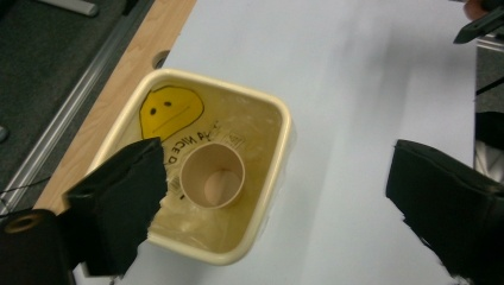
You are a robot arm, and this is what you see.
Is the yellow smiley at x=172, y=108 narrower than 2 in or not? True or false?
False.
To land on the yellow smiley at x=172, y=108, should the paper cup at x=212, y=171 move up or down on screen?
Up.
